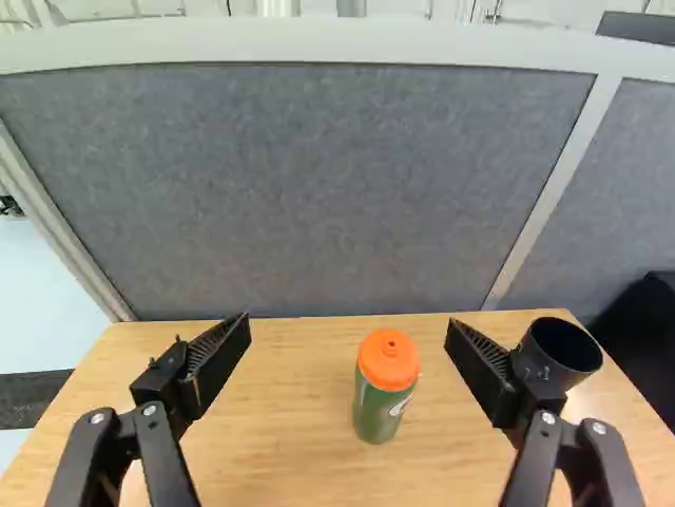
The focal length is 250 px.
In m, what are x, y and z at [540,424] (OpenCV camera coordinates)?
(0.078, 0.064, 0.100)

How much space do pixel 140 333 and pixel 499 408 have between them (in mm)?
672

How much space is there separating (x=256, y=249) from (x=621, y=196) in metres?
0.703

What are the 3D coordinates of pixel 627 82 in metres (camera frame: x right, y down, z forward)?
(0.405, -0.262, 0.343)

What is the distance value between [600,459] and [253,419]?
0.453 metres

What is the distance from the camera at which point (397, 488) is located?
35.3cm

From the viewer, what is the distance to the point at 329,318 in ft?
1.916

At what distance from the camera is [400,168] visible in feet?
1.334

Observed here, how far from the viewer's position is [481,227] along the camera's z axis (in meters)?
0.489

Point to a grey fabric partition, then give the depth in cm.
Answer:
(306, 189), 42.0 cm

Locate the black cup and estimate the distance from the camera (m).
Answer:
(559,349), 0.391 m

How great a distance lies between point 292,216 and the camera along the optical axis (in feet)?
1.474

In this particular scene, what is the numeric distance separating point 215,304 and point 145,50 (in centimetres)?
45.2

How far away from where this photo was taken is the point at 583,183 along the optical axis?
442mm

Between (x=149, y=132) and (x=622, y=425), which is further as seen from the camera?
(x=622, y=425)

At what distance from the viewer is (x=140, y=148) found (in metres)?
0.363

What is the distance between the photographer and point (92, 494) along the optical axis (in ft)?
0.251

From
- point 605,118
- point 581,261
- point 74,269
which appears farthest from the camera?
point 581,261

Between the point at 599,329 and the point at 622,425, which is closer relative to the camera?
the point at 622,425
